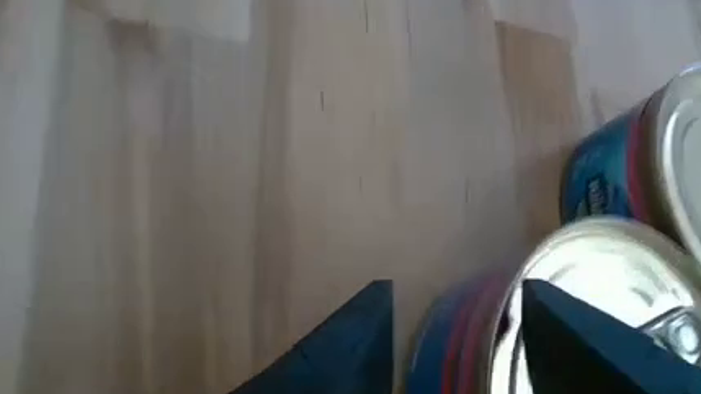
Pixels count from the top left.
Operator: Is pixel (x=224, y=146) more in the foreground than pixel (x=515, y=182)? Write 1 for yes and 0 for no.
Robot: 1
Operator: Tell me which of pixel (x=543, y=113) and pixel (x=219, y=232) is more distant from the lens. Reply in plain English.
Robot: That's pixel (x=543, y=113).
Operator: Distance of pixel (x=224, y=146) relative to pixel (x=656, y=350)? Reply in plain English.
Robot: Estimated: 10.7 cm.
Operator: how much further is pixel (x=185, y=77) than pixel (x=656, y=350) from the cam
Reply in plain English.
Robot: Approximately 7.2 cm.
Operator: Check whether the distance from the camera to pixel (x=128, y=277) exceeds 8 cm. Write 1 for yes and 0 for no.
Robot: 1
